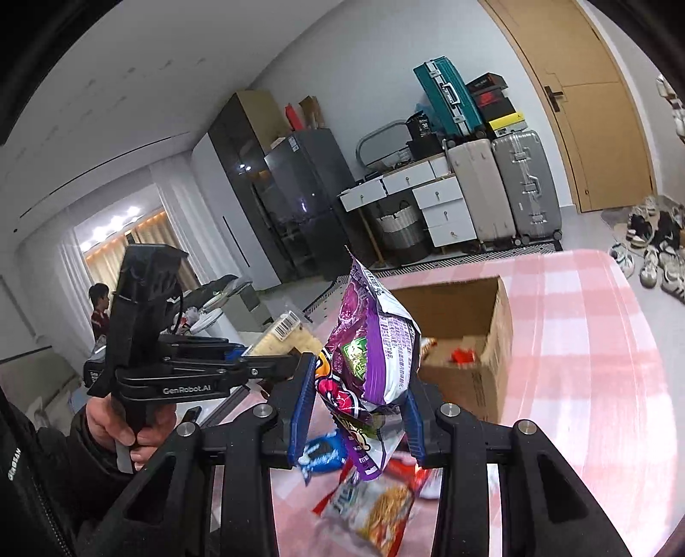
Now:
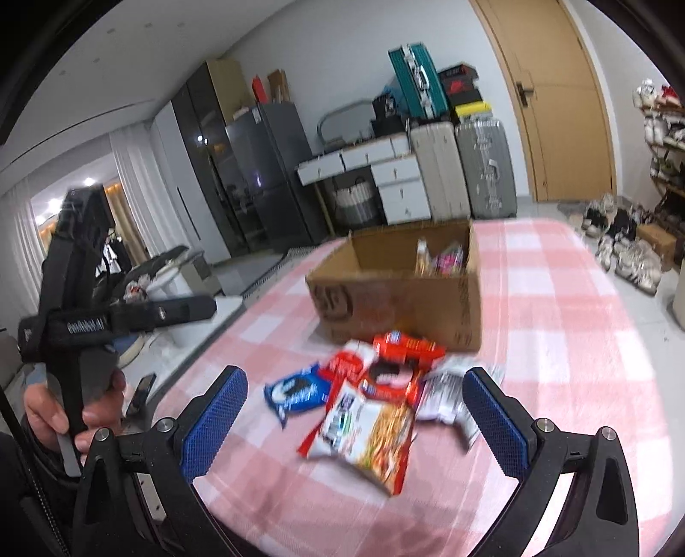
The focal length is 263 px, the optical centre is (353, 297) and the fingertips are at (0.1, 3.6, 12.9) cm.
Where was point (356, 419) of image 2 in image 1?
[362, 495]
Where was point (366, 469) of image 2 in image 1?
[365, 538]
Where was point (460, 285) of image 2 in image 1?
[473, 375]
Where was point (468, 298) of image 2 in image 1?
[482, 386]
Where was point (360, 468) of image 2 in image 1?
[361, 536]
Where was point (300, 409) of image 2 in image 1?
[321, 471]
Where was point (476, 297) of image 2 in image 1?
[491, 381]
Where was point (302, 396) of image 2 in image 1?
[323, 459]
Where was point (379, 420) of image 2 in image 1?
[380, 500]
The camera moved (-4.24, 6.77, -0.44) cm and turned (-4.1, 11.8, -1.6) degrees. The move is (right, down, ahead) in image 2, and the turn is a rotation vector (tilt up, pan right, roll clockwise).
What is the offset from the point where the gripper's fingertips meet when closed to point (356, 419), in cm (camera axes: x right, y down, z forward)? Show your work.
Match in image 1: (362, 495)
Lens distortion: large, but it mostly cancels out here
With the camera's turn undone = (362, 495) rotated by (4.1, -11.8, 1.6) degrees = (303, 469)
Parallax in x = 303 - 356 = -53 px
Pixels from centre = 303 - 353 = -50 px
Depth = (focal length * move right - pixels from centre * move ahead) / parallax = (263 * (-4.24) - (-50) * (-0.44)) / (-53) = (-1115.12 - 22) / (-53) = -1137.12 / (-53) = 21.5 cm
Right of the camera: about 0.3 cm
Down from the camera: about 10.8 cm
Offset = (right, down, depth) - fingertips = (0.3, 10.8, 21.5) - (0.1, 3.6, 12.9) = (0.2, 7.2, 8.6) cm
Is that point where the fingertips would close? no
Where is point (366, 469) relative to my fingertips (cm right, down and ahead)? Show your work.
Match in image 1: (365, 538)
Lens distortion: large, but it mostly cancels out here
With the camera's turn undone = (365, 538) rotated by (4.1, -11.8, 1.6) degrees = (305, 508)
Parallax in x = 305 - 366 = -61 px
Pixels from centre = 305 - 353 = -48 px
Depth = (focal length * move right - pixels from centre * move ahead) / parallax = (263 * (-4.24) - (-48) * (-0.44)) / (-61) = (-1115.12 - 21.12) / (-61) = -1136.24 / (-61) = 18.6 cm
Right of the camera: about 1.0 cm
Down from the camera: about 14.4 cm
Offset = (right, down, depth) - fingertips = (1.0, 14.4, 18.6) - (0.1, 3.6, 12.9) = (0.9, 10.8, 5.7) cm
Is that point where the fingertips would close? no
